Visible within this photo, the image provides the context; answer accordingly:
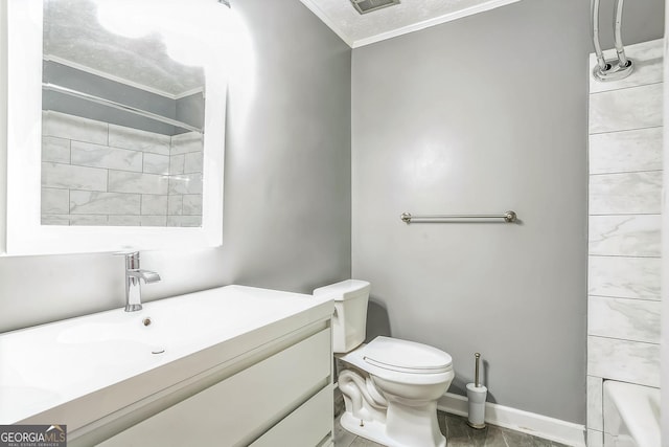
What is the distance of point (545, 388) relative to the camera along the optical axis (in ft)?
5.82

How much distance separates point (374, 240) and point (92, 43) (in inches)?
69.1

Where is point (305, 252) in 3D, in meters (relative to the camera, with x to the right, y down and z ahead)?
(-0.16, 0.17, 1.90)

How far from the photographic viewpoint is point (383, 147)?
7.41 feet

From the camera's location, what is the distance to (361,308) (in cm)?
193

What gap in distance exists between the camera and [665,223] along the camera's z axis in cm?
58

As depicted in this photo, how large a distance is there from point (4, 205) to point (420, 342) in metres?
2.05

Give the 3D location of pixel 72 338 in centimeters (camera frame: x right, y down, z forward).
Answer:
(-66, 29, 84)

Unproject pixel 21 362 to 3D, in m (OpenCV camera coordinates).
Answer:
(-0.65, 0.29, 0.69)

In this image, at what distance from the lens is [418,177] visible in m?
2.13

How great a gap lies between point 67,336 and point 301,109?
4.88 ft

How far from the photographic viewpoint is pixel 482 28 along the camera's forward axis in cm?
197

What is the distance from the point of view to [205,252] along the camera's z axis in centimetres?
132

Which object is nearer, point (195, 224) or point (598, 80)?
point (195, 224)

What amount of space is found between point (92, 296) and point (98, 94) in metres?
0.61

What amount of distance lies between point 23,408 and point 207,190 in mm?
990

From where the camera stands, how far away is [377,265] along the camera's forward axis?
227cm

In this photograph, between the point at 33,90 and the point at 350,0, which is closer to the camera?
the point at 33,90

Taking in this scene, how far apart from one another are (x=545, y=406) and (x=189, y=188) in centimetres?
208

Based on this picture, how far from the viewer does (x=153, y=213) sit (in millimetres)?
1159

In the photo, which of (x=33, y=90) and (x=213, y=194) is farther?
(x=213, y=194)

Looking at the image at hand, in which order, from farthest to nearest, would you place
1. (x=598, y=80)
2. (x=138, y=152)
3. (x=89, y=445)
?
(x=598, y=80), (x=138, y=152), (x=89, y=445)

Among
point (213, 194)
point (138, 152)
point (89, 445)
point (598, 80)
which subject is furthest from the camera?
point (598, 80)
